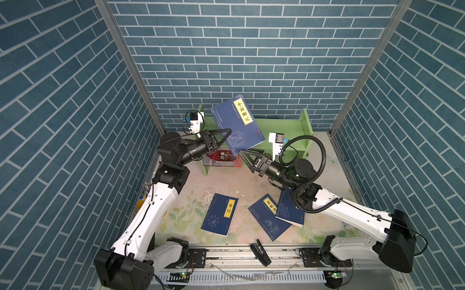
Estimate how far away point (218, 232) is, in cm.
81.1
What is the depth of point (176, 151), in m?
0.497
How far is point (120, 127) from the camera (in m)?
0.851
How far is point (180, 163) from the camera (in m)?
0.522
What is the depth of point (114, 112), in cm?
80.6
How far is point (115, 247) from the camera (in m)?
0.393
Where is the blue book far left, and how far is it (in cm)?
(220, 214), 86.6 cm
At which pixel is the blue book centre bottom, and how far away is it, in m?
(264, 210), 0.886 m
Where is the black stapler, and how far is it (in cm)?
(259, 250), 76.0 cm
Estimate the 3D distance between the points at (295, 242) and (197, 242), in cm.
43.7
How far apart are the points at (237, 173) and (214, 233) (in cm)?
34.1
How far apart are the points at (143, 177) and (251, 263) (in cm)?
76.3
